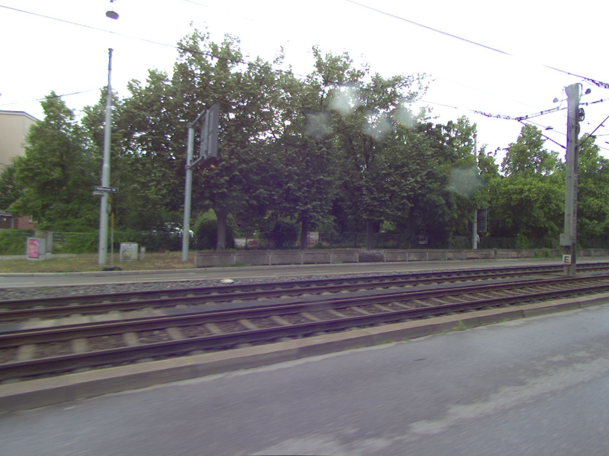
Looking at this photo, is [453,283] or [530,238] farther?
[530,238]

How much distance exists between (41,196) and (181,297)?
71.2 ft

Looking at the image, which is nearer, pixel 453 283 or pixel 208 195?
pixel 453 283

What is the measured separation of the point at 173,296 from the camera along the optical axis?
942 centimetres

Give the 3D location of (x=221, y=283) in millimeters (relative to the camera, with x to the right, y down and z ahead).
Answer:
(-2603, 1683, 11653)

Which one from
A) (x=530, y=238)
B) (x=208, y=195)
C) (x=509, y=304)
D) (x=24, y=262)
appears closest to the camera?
(x=509, y=304)

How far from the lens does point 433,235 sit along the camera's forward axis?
3792 cm

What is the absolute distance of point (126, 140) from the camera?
23.3m

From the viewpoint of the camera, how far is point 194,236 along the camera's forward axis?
25828mm

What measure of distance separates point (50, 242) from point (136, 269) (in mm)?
5832

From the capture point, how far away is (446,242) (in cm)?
3351

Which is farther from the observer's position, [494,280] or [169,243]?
[169,243]

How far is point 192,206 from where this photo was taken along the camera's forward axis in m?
22.5

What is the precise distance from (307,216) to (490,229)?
29120mm

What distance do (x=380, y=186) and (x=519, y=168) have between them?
19.8 m

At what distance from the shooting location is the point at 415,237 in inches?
1466

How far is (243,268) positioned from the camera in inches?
765

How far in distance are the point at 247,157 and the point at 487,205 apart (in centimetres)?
2844

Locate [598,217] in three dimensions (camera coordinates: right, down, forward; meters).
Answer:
(31.74, -1.02, 41.78)

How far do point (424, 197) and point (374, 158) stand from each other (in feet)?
21.5

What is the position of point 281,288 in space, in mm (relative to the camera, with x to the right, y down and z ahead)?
(-685, 1713, 11030)

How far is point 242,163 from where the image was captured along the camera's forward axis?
21293mm

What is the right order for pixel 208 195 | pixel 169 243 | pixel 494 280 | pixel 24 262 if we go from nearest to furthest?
1. pixel 494 280
2. pixel 24 262
3. pixel 208 195
4. pixel 169 243
